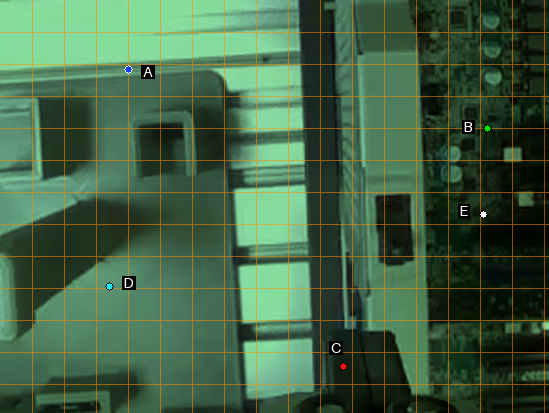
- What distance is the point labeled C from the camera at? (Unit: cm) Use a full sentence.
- The depth of the point labeled C is 12.9 centimetres.
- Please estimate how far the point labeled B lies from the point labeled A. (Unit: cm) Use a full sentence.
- The Euclidean distance from the point labeled B to the point labeled A measures 18.0 centimetres.
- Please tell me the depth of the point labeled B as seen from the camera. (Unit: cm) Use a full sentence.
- The point labeled B lies at roughly 35.4 centimetres from the camera.
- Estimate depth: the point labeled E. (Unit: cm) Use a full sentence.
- From where the picture was taken, the point labeled E is about 36.0 centimetres away.
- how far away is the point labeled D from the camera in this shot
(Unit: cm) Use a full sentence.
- Judging by eye, the point labeled D is 38.2 centimetres from the camera.
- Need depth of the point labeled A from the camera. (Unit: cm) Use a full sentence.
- From where the picture was taken, the point labeled A is about 37.3 centimetres away.
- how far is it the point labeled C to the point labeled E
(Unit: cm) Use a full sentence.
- The straight-line distance between the point labeled C and the point labeled E is 24.8 centimetres.
